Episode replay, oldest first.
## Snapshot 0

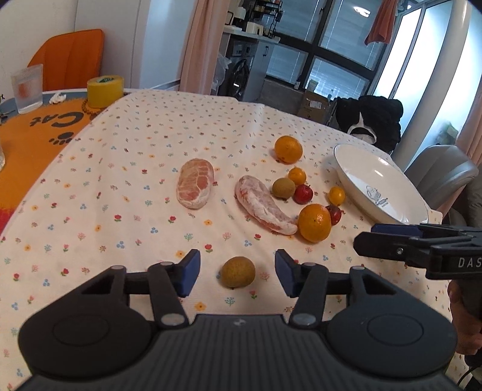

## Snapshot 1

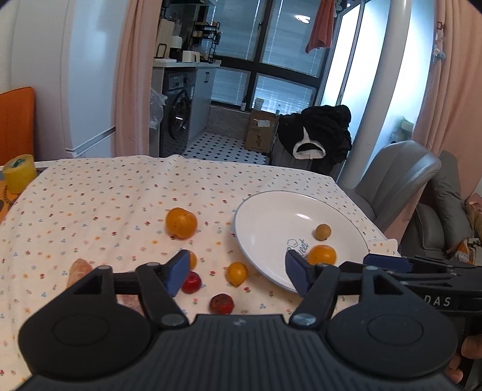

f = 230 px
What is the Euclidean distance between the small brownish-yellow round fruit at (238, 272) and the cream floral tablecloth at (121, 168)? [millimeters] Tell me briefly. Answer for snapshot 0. My estimate is 174 mm.
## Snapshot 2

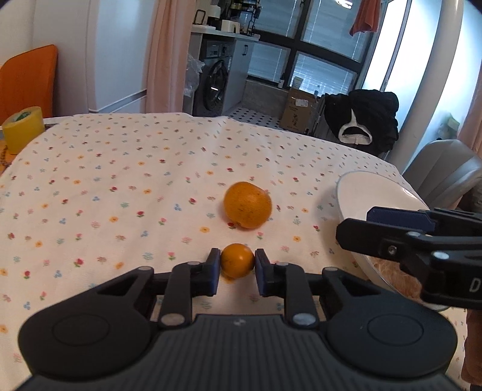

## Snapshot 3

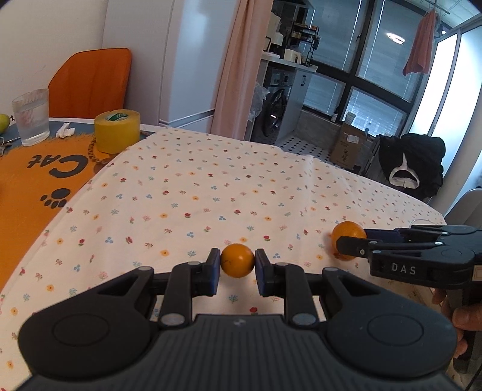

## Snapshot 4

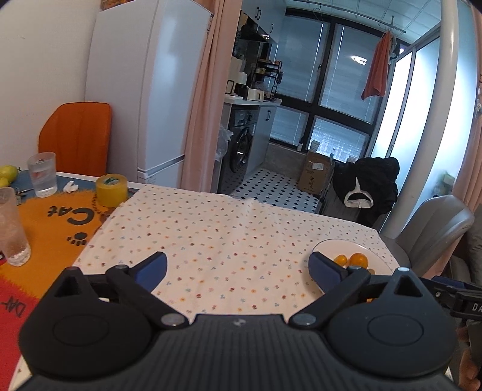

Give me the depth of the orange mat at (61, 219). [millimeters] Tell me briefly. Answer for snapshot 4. It's roughly 378 mm from the lens.
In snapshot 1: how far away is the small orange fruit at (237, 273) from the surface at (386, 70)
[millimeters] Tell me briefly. About 1329 mm, straight-line.
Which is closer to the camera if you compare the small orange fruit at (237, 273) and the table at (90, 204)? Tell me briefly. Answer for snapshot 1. Looks like the small orange fruit.
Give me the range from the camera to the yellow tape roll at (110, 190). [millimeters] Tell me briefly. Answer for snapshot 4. 447 mm or so.
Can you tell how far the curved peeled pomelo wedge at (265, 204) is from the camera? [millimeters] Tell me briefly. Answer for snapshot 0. Depth: 230 mm.
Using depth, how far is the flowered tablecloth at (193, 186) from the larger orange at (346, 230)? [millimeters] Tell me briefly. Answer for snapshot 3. They're about 192 mm apart.
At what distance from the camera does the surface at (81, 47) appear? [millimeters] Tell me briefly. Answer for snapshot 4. Depth: 769 mm.
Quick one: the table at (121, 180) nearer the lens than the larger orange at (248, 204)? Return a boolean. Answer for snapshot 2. False
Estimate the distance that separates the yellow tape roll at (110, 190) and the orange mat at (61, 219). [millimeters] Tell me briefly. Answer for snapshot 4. I get 141 mm.
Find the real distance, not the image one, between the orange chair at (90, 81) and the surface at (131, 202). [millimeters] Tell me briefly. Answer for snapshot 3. Somewhere around 866 mm.
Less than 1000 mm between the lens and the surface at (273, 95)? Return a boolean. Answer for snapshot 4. False
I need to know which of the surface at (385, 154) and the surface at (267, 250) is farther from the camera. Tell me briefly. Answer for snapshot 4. I think the surface at (385, 154).
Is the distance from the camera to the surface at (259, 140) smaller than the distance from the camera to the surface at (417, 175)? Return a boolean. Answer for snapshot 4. False
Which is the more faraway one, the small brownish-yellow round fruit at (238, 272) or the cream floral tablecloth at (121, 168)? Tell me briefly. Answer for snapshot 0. It would be the cream floral tablecloth.
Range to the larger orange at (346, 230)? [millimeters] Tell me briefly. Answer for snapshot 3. 226 mm.
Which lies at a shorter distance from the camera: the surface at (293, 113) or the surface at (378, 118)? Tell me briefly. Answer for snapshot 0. I'd say the surface at (378, 118).
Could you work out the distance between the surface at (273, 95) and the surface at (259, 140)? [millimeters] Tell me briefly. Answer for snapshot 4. Roughly 676 mm in a straight line.
